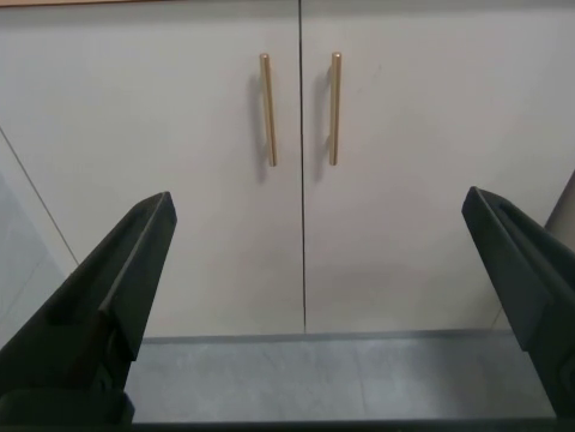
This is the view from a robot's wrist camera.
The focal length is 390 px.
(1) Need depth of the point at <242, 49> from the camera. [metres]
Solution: 0.431
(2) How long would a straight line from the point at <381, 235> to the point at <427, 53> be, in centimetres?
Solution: 28.8
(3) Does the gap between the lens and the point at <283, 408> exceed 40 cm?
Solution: yep
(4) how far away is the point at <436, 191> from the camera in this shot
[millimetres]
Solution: 568
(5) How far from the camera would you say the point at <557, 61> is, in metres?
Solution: 0.443
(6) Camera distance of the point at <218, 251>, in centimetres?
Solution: 64.6
